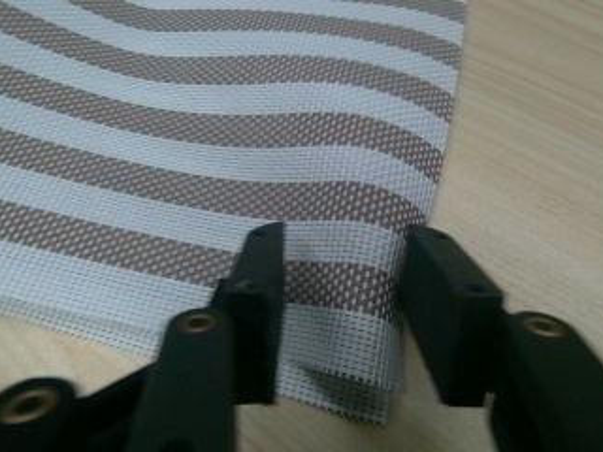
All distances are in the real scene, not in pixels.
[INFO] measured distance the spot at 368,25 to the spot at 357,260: 100 millimeters
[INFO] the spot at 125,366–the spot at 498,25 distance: 167 millimeters
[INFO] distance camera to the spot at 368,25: 150 millimeters
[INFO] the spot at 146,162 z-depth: 119 millimeters
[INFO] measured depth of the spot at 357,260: 93 millimeters
